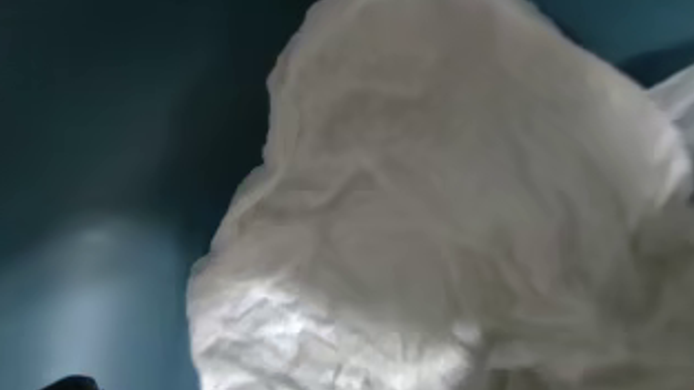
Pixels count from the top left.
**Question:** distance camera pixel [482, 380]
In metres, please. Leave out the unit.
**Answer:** 0.126

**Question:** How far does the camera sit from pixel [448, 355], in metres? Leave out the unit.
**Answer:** 0.126

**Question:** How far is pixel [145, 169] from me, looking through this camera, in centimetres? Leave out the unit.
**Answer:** 14.1

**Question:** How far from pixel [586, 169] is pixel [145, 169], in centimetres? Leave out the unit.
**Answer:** 8.1

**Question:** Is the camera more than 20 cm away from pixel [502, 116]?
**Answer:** No.

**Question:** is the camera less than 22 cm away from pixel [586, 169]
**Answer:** Yes.

